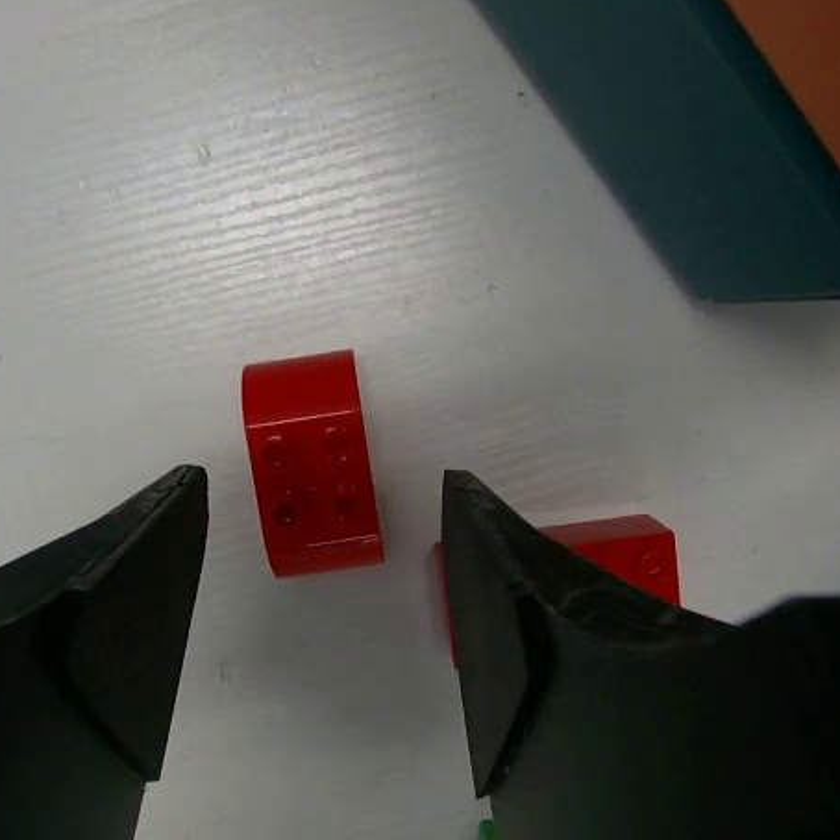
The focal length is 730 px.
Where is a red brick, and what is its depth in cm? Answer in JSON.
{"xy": [309, 465], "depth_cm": 19.5}
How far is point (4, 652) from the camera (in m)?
0.063
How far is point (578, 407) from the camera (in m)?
0.211
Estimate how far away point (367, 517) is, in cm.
19.8
